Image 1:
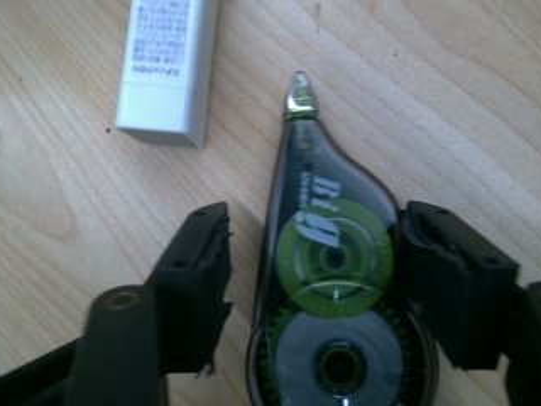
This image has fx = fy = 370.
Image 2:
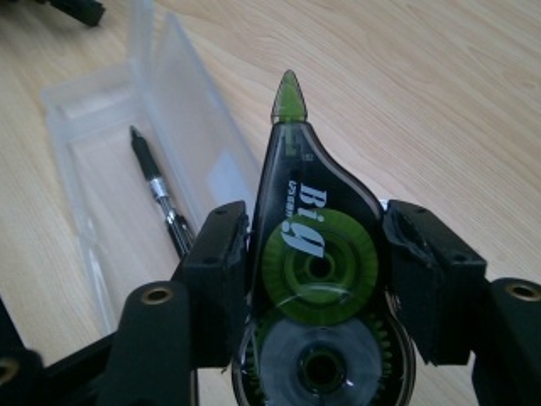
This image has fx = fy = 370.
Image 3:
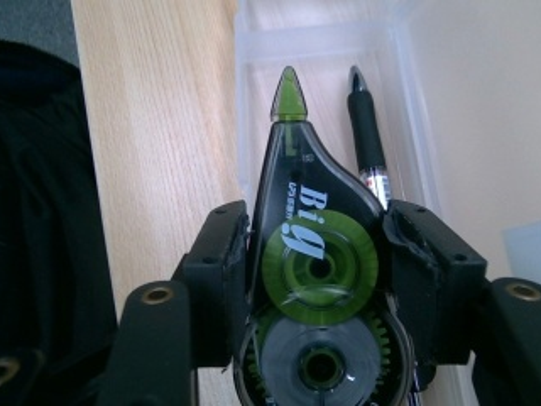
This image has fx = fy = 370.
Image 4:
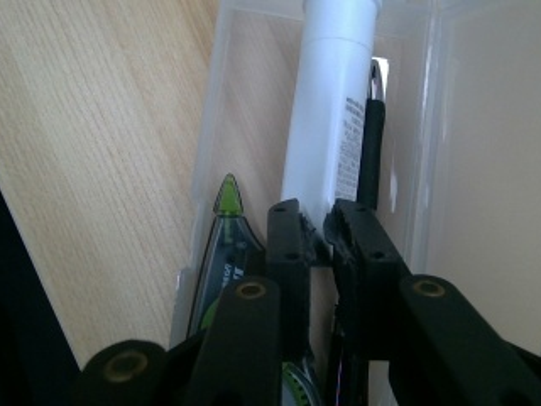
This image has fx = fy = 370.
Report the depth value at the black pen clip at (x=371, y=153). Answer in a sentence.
The z-distance from the camera to the black pen clip at (x=371, y=153) is 111 millimetres.
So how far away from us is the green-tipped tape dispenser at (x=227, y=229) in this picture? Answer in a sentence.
The green-tipped tape dispenser at (x=227, y=229) is at a depth of 128 millimetres.
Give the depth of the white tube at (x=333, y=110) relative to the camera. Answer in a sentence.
In this image, the depth of the white tube at (x=333, y=110) is roughly 95 millimetres.
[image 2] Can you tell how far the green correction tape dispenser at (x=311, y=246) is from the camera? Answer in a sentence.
Looking through the camera, the green correction tape dispenser at (x=311, y=246) is about 90 millimetres away.
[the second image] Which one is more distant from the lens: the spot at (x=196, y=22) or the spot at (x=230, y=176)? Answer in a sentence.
Of the spot at (x=196, y=22) and the spot at (x=230, y=176), the more distant from the viewpoint is the spot at (x=196, y=22).
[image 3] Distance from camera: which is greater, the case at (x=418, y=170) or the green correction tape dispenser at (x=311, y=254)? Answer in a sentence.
Between the case at (x=418, y=170) and the green correction tape dispenser at (x=311, y=254), the object deeper in the scene is the case.
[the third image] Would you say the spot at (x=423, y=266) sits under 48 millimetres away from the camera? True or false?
False
